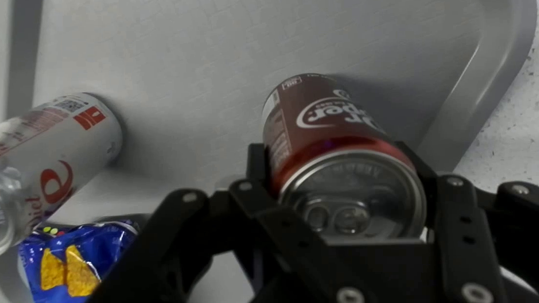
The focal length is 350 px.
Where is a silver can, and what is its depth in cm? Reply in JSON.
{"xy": [22, 165], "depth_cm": 17.3}
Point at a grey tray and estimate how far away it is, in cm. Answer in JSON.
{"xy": [171, 32], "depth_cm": 22.9}
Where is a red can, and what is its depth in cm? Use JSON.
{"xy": [343, 175], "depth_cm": 12.6}
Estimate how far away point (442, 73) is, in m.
0.22
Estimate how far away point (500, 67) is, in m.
0.20
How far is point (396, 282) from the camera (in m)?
0.08
